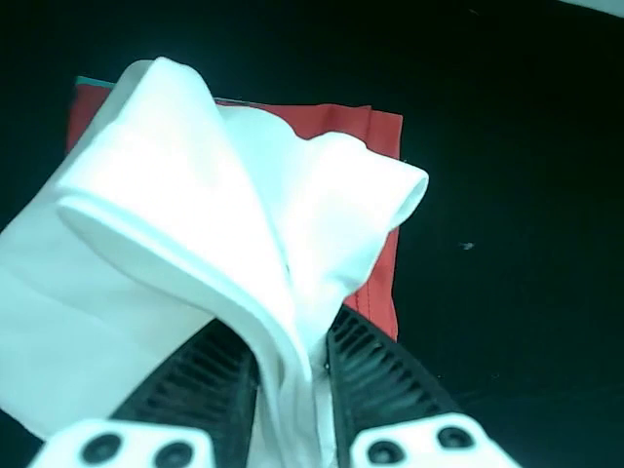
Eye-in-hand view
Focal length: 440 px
How far off is the surface at 448,346 from whoever took this picture? Reply in plain English.
Depth: 30 cm.
Tell me how far into the scene the surface at 581,84 sits, measured from the camera. Reply in plain English.
About 36 cm from the camera.
Estimate the distance from the camera to the surface at 500,333. Reply in plain English.
31 cm.
The surface at 600,441 vs the surface at 103,54: is the first one nearer the camera?
nope
